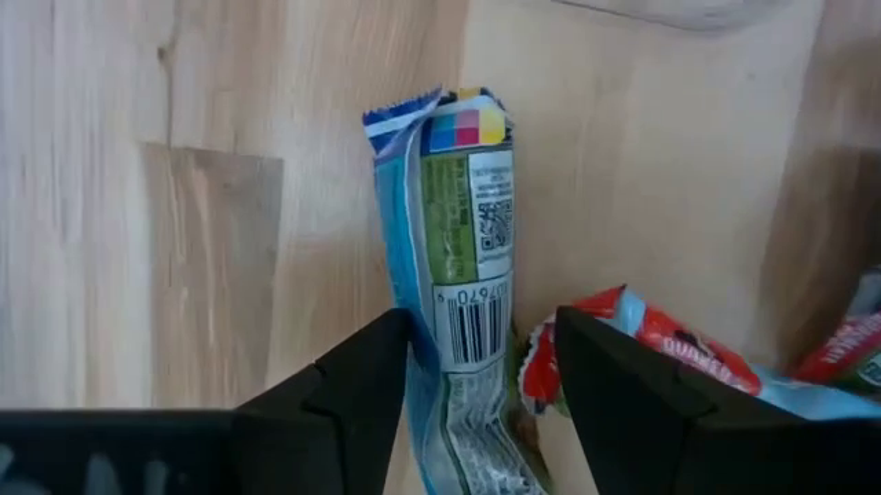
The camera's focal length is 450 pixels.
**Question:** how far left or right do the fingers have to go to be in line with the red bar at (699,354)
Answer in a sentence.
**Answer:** Laterally, the red bar at (699,354) lies away from the gripper tips by 5.1cm to the right.

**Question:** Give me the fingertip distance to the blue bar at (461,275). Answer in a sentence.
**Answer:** Distance from the claw tips to the blue bar at (461,275) is estimated at 1.9cm.

